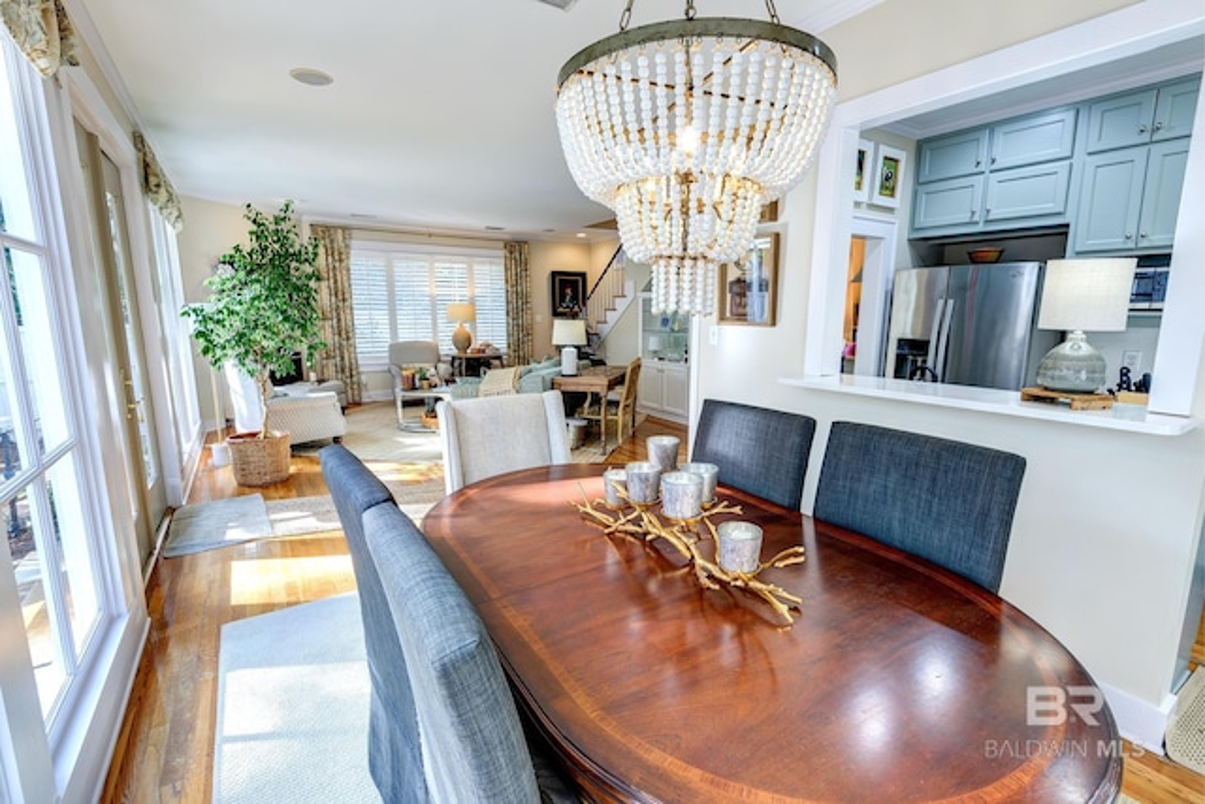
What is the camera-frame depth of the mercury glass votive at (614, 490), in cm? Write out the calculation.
Edge pixels: (614, 468), (616, 508)
Real size across the line of sight ≈ 12.3 cm
Size in pixels = √((616 - 614)² + (508 - 468)²) = 40 px
Focal length ≈ 540 px
Depth = focal length · real size / size in pixels = 540 · 12.3 / 40 = 166.1 cm
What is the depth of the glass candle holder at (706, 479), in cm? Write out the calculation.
Edge pixels: (703, 462), (703, 505)
Real size across the line of sight ≈ 12.1 cm
Size in pixels = 505 - 462 = 43 px
Depth = focal length · real size / size in pixels = 540 · 12.1 / 43 = 152.0 cm
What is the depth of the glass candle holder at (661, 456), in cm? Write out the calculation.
Edge pixels: (661, 434), (661, 472)
Real size across the line of sight ≈ 11.8 cm
Size in pixels = 472 - 434 = 38 px
Depth = focal length · real size / size in pixels = 540 · 11.8 / 38 = 167.7 cm
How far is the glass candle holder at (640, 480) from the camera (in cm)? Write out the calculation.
Edge pixels: (642, 461), (642, 505)
Real size across the line of sight ≈ 12.7 cm
Size in pixels = 505 - 461 = 44 px
Depth = focal length · real size / size in pixels = 540 · 12.7 / 44 = 155.9 cm
